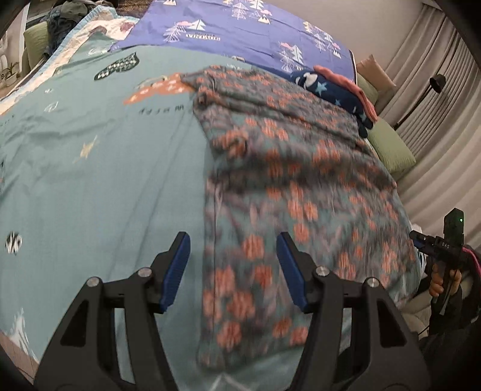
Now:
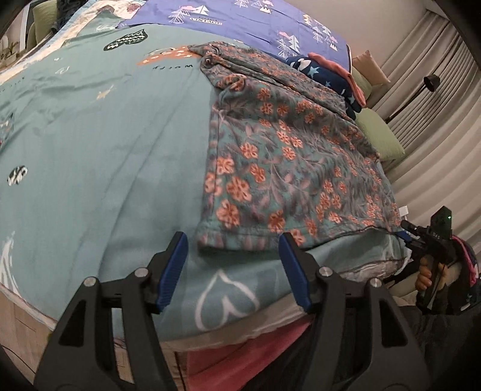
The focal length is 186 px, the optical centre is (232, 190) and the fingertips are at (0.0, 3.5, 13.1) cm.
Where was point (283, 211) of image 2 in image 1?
[290, 314]
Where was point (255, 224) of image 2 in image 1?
[258, 337]
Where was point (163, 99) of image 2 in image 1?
[150, 165]
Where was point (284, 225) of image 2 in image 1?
[290, 326]
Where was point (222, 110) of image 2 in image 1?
[219, 185]
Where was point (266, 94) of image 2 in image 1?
[275, 153]
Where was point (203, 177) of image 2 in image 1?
[201, 295]
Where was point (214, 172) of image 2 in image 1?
[212, 290]
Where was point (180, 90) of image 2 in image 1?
[169, 151]
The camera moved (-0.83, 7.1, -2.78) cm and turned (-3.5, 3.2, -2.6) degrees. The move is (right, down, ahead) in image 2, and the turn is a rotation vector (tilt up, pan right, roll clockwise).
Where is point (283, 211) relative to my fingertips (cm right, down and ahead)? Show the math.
Match in image 1: (290, 314)
Lens distortion: too large to triangulate
Depth by eye ≈ 14.7 cm
Right of the camera = (x - centre x) · depth / focal length = (283 - 232) · 14.7 / 186 = 4.0 cm
Down from the camera = (y - centre y) · depth / focal length = (211 - 190) · 14.7 / 186 = 1.7 cm
Offset = (right, down, depth) - fingertips = (4.0, 1.7, 14.7) - (0.0, 3.5, 13.1) = (4.0, -1.8, 1.6) cm
Would closing now pinch that exact spot? no
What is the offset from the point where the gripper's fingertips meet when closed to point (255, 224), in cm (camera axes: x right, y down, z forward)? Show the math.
Match in image 1: (258, 337)
Lens distortion: too large to triangulate
Depth by eye ≈ 13.1 cm
Right of the camera = (x - centre x) · depth / focal length = (255 - 232) · 13.1 / 186 = 1.6 cm
Down from the camera = (y - centre y) · depth / focal length = (224 - 190) · 13.1 / 186 = 2.4 cm
Offset = (right, down, depth) - fingertips = (1.6, 2.4, 13.1) - (0.0, 3.5, 13.1) = (1.6, -1.1, 0.0) cm
Would closing now pinch that exact spot? maybe
